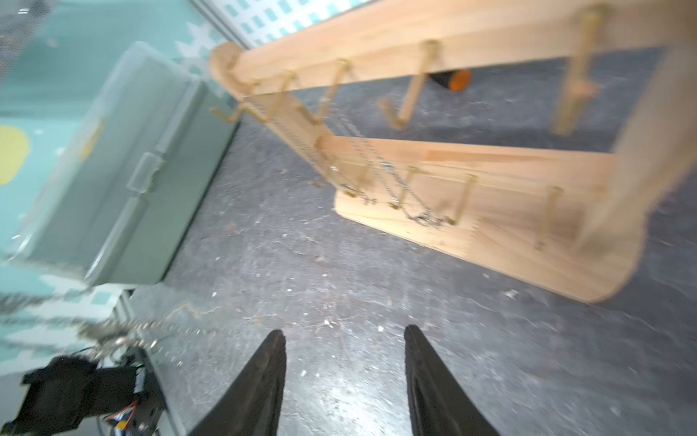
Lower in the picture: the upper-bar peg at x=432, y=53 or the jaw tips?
The jaw tips are lower in the picture.
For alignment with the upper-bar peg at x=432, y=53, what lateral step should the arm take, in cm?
Best guess: 3.1 centimetres to the right.
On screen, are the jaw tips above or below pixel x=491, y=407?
In the picture, the jaw tips are above pixel x=491, y=407.
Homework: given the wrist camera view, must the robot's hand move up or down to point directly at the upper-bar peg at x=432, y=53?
Move up in the image.
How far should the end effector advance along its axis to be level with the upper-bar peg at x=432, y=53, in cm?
Roughly 3.9 centimetres ahead of the tips.
